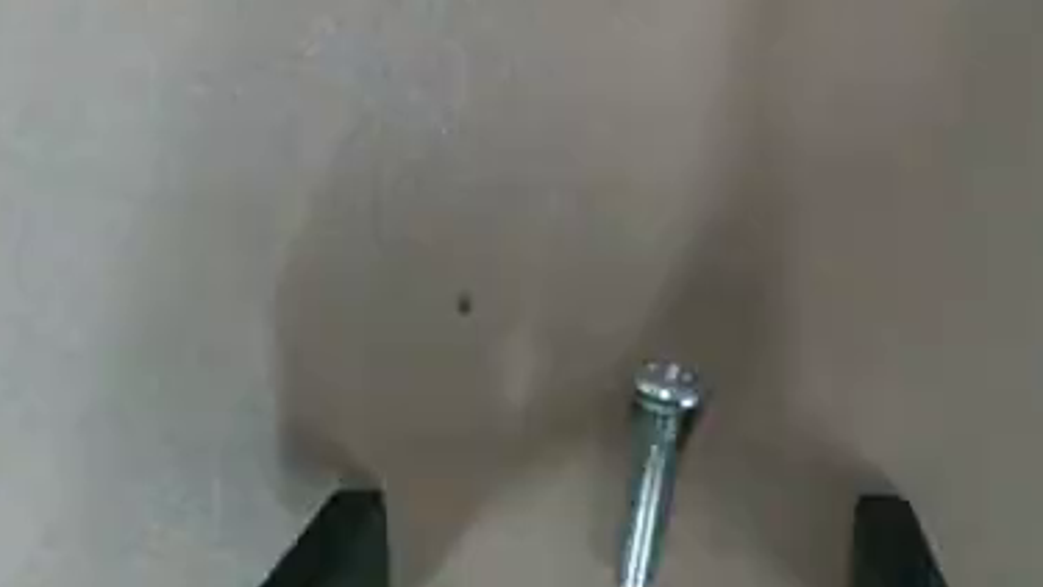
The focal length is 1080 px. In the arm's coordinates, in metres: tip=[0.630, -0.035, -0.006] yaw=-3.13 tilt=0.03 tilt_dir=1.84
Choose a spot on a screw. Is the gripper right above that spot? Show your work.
Screw: at (655, 479)
Spot straight below the gripper: (623, 532)
Gap right in the picture ≈ 0.004 m
Gap up in the picture ≈ 0.010 m
Picture right, in the arm's axes = (cos(yaw), sin(yaw)) = (cos(-3.13), sin(-3.13)) = (-1.000, -0.012)
Picture up, in the arm's axes = (-sin(yaw), cos(yaw)) = (0.012, -1.000)
Move = gap right × picture right + gap up × picture up = 0.004 × (-1.000, -0.012) + 0.010 × (0.012, -1.000) = (-0.004, -0.010) m
Goal = tip + move = (0.630, -0.035) + (-0.004, -0.010) = (0.626, -0.045) m
Length of the move = √((-0.004)² + (-0.010)²) = 0.011 m
Lined up (within 0.02 m)? 0.011 < 0.02, so yes
